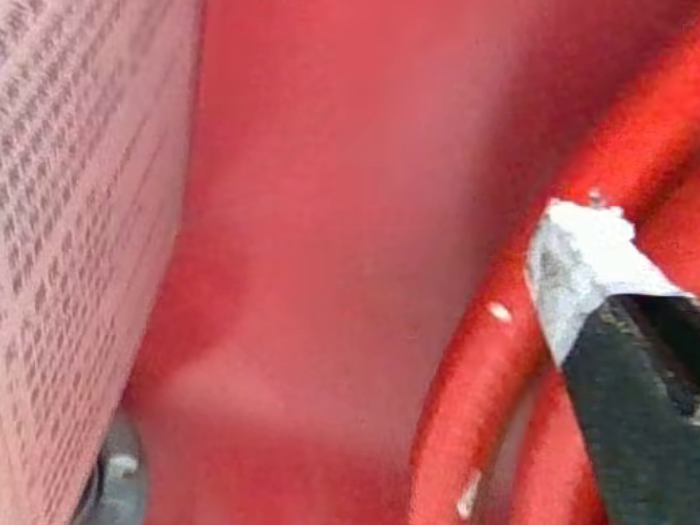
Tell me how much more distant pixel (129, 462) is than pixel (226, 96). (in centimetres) 6.6 centimetres.
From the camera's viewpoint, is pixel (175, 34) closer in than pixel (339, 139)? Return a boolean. True
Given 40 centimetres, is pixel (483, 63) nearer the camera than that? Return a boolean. True
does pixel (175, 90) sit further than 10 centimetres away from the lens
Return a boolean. True
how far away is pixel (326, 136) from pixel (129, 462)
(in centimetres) 13.8 centimetres.
